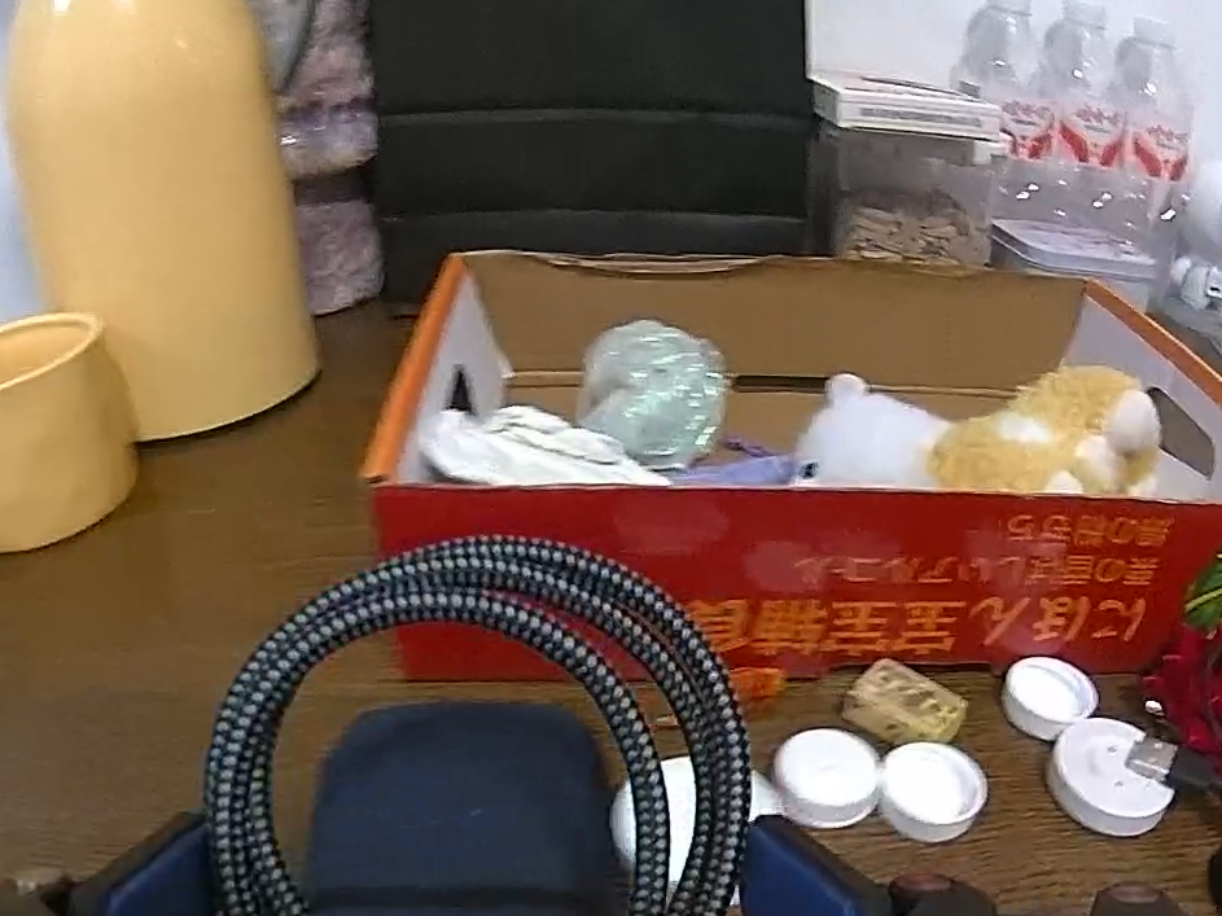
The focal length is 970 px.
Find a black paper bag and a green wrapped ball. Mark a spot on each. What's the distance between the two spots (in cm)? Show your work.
Black paper bag: pixel (582, 40), depth ≈ 47.9 cm
Green wrapped ball: pixel (647, 390), depth ≈ 37.3 cm
Difference across the image ≈ 23.5 cm
Depth difference = 47.9 − 37.3 = 10.6 cm
Total distance = √(difference across the image² + depth difference²) = √(23.5² + 10.6²) = 25.8 cm
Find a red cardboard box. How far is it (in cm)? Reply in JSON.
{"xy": [857, 574], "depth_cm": 25.8}
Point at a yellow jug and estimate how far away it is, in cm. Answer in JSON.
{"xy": [157, 160], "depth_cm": 38.4}
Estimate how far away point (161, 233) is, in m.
0.402
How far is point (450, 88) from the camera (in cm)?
50.4
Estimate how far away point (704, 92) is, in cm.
48.4
